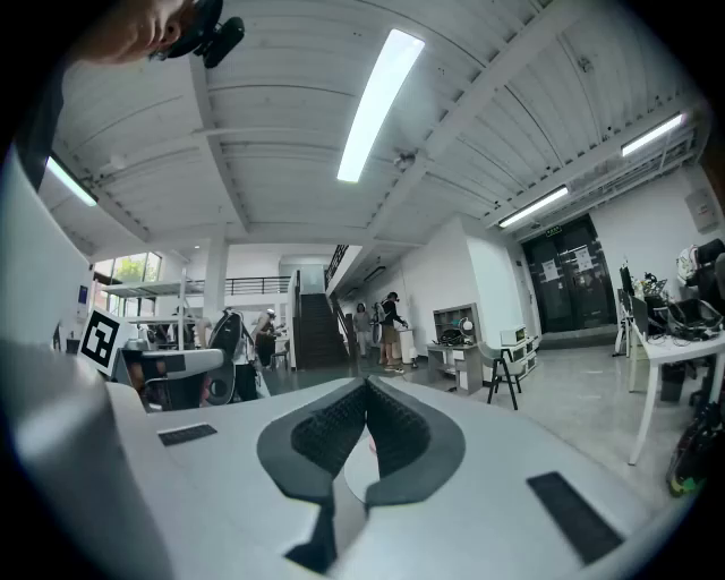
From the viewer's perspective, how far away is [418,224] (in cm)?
327.4

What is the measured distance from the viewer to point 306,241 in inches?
115.52

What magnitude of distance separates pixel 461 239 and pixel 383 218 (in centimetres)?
146.3

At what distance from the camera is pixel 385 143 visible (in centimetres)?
151.1

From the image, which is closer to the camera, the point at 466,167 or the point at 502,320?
the point at 466,167

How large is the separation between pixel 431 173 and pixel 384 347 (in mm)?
3613

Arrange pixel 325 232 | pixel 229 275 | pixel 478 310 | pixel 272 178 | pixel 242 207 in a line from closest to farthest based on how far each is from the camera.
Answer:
pixel 272 178
pixel 242 207
pixel 478 310
pixel 325 232
pixel 229 275

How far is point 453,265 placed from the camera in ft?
9.748

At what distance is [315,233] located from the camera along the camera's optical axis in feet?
9.395

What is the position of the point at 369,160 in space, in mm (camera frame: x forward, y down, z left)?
(1728, -1568, -52)

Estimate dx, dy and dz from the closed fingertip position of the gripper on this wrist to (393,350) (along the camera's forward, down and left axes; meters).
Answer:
(3.848, 1.323, -0.682)

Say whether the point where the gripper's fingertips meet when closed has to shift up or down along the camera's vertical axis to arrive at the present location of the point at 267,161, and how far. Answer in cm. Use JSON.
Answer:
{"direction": "up", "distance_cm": 155.4}

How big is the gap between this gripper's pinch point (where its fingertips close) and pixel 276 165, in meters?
2.385

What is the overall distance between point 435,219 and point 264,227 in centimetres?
317.5

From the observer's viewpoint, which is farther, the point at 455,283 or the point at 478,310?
the point at 455,283

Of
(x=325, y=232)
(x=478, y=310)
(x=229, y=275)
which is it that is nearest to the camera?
(x=478, y=310)

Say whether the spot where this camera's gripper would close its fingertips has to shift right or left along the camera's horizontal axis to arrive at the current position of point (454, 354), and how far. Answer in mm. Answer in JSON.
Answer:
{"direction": "right", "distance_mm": 1406}

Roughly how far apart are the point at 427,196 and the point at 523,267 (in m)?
3.470

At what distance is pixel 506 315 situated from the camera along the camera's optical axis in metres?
2.679

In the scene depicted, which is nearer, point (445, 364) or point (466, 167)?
point (466, 167)

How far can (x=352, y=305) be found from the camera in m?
6.363

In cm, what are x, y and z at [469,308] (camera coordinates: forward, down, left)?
(258.9, 25.9, -172.7)

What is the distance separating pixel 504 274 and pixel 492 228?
3.680ft

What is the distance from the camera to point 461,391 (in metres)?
2.320

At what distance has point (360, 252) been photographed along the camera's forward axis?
364.2 cm

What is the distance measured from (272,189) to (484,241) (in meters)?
3.749

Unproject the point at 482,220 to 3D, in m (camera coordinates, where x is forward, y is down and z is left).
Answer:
(3.080, -1.550, -2.478)
